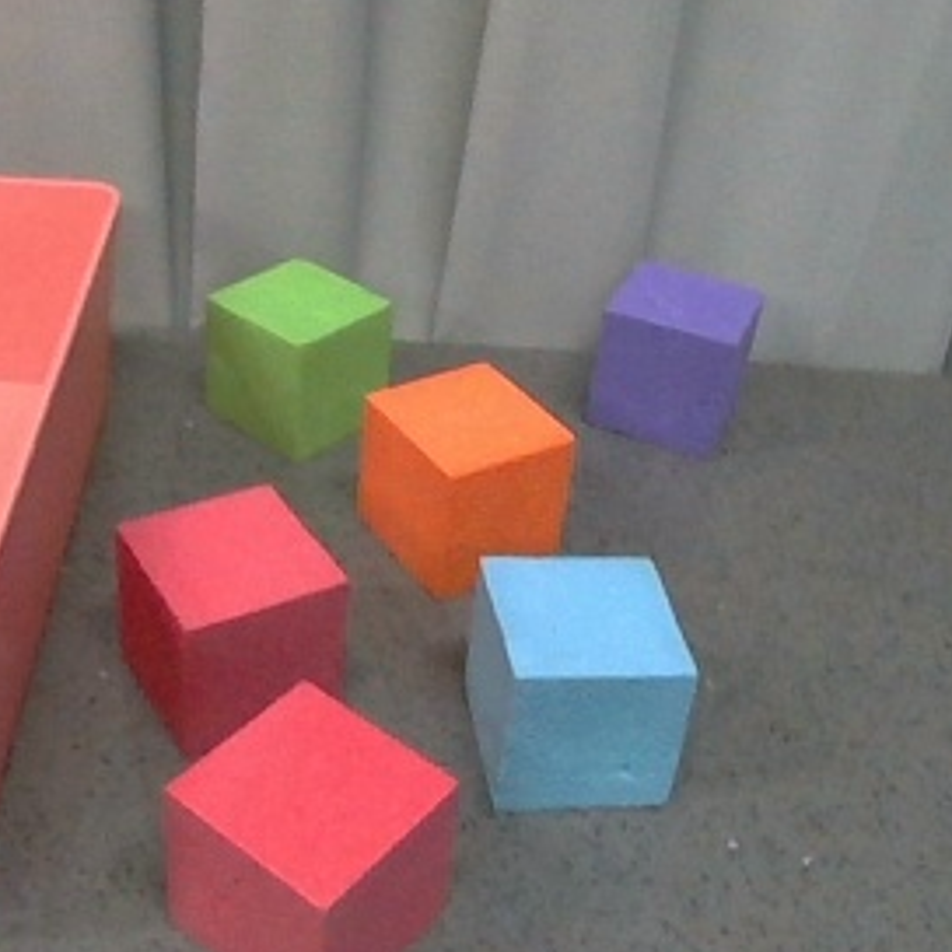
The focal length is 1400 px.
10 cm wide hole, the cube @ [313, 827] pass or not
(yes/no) yes
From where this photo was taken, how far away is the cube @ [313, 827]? The cube @ [313, 827] sits about 37.6 cm away.
